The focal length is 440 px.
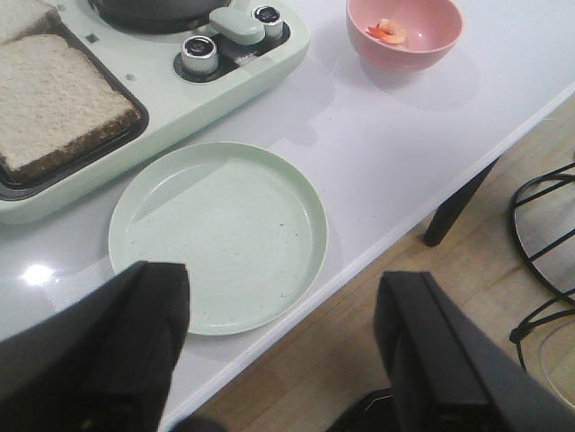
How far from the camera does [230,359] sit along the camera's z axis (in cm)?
34.2

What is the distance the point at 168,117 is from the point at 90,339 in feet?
1.090

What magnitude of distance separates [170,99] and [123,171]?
0.252ft

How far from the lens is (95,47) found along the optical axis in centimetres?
42.7

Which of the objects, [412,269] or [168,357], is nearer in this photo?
[168,357]

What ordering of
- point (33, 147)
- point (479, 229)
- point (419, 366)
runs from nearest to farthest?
1. point (419, 366)
2. point (33, 147)
3. point (479, 229)

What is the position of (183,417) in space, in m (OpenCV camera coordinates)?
(-0.076, 0.160, 0.321)

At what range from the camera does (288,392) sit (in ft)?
3.469

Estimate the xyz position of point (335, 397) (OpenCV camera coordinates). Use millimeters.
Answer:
(113, 481, 1062)

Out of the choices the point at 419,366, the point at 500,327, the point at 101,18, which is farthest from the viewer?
the point at 500,327

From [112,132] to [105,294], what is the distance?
309mm

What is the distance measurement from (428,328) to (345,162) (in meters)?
0.374

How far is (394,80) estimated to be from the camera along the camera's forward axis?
1.737ft

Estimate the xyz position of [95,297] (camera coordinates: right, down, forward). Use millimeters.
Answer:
(-39, 21, 91)

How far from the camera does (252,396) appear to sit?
1046mm

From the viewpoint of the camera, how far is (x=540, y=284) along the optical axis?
1308mm

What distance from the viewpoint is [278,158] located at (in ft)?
1.386

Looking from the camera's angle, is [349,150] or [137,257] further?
[349,150]

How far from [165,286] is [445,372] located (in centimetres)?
6.1

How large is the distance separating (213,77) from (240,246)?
0.161 m

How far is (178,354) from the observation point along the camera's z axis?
0.107 m

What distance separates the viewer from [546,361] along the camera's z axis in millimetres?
1184

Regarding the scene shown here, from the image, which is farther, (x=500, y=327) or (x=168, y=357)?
(x=500, y=327)
